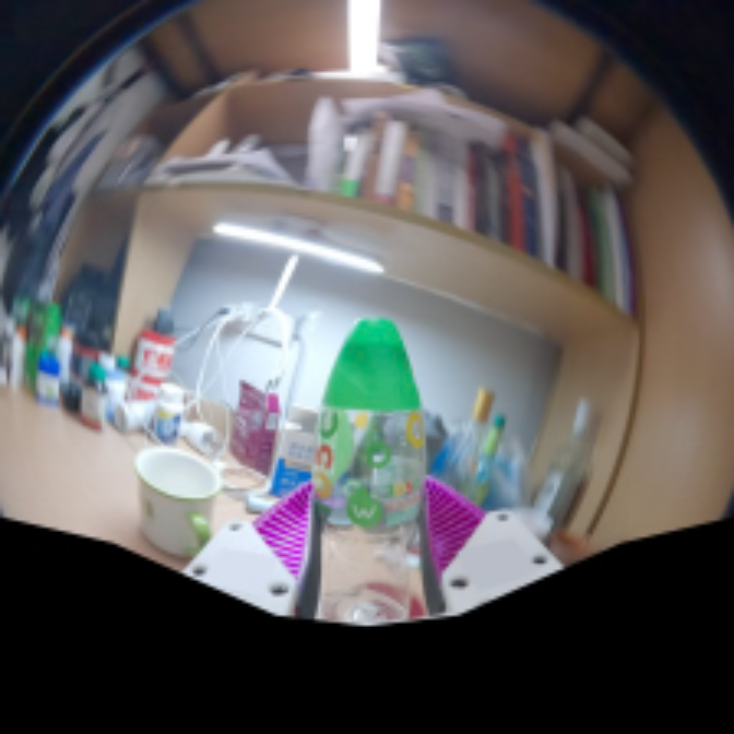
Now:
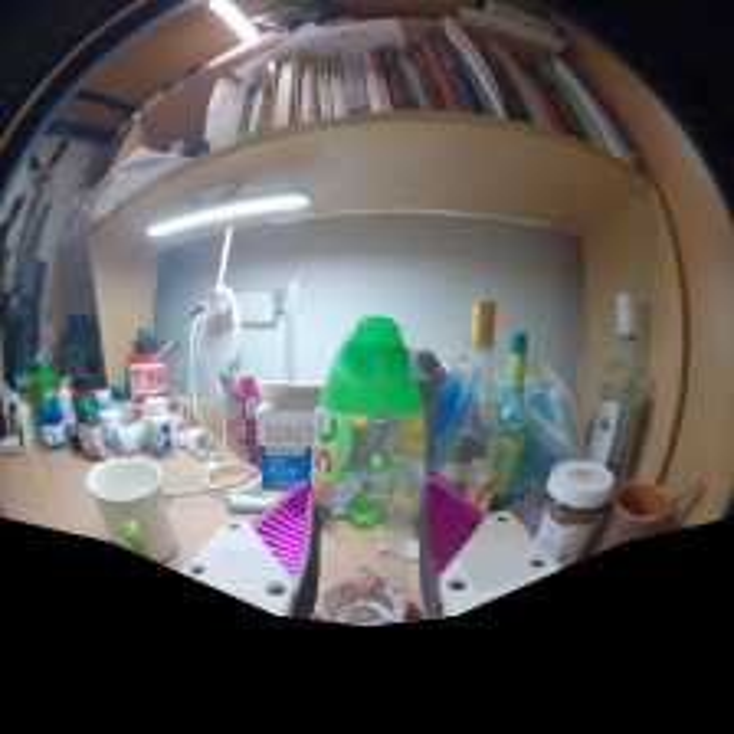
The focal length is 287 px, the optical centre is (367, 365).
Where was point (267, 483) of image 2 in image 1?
[276, 490]
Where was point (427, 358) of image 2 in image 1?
[437, 420]
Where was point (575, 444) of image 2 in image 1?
[523, 500]
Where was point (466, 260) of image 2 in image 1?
[465, 340]
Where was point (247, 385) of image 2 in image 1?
[272, 400]
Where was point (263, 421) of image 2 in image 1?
[290, 438]
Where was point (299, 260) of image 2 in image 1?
[327, 297]
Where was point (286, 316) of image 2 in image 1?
[301, 342]
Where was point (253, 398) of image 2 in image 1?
[275, 413]
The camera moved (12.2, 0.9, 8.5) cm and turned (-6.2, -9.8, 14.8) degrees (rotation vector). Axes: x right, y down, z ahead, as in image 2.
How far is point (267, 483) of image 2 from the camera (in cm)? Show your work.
Same point in image 1: (276, 490)
Lens distortion: too large to triangulate
Depth by eye ≈ 37.6 cm
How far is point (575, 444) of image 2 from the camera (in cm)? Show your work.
Same point in image 1: (523, 500)
Lens distortion: too large to triangulate
Depth by eye ≈ 30.2 cm
